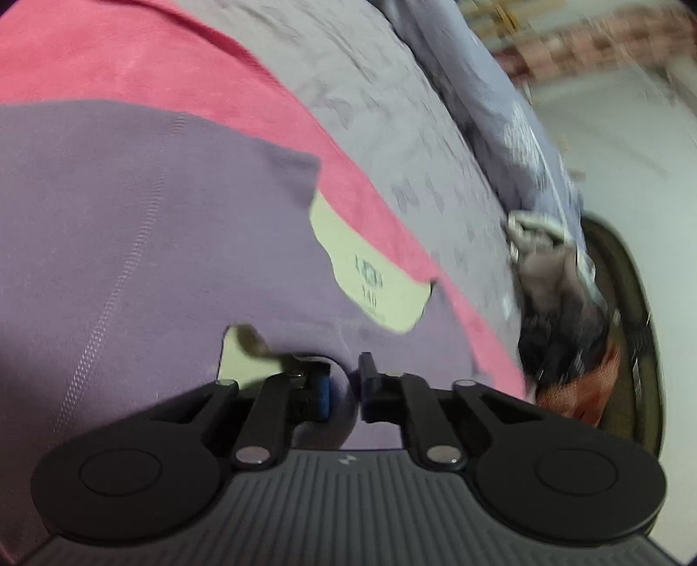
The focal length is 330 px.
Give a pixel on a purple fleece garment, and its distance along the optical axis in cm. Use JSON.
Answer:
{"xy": [130, 217], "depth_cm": 8.7}

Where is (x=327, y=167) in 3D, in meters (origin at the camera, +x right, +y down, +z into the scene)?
(-0.016, -0.077, 0.206)

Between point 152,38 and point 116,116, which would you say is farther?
point 152,38

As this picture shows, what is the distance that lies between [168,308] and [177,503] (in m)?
0.069

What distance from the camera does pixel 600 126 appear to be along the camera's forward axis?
1447mm

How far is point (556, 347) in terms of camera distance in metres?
0.647

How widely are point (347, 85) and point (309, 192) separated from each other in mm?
182

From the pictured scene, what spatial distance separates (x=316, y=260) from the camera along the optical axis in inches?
6.41

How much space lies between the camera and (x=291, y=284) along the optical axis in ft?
0.464

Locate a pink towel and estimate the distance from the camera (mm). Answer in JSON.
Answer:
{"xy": [130, 57], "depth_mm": 94}

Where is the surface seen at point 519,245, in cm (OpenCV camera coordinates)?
(45.5, -10.3, 79.7)

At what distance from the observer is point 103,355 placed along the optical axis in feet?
0.241

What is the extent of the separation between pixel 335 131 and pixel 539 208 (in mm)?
856

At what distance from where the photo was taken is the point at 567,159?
1.537m

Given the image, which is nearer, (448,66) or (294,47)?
(294,47)

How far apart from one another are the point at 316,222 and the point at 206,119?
0.080 m

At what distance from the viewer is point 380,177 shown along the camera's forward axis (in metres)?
0.281

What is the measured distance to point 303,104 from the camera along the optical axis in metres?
0.208

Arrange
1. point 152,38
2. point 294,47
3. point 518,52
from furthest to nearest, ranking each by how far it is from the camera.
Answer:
point 518,52 → point 294,47 → point 152,38
